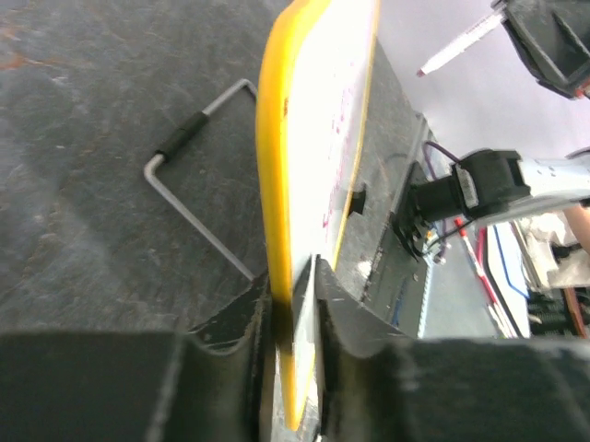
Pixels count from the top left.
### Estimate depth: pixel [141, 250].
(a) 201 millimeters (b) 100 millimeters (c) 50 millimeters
a

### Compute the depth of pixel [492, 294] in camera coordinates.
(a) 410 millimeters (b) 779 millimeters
b

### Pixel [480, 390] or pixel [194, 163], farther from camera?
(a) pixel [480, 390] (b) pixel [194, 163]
b

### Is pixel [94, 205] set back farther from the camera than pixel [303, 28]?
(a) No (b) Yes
b

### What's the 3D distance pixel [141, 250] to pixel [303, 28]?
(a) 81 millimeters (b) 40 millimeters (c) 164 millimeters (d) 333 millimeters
c

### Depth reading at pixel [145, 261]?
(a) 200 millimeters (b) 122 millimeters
a

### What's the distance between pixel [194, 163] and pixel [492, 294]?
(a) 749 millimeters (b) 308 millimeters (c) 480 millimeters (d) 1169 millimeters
a

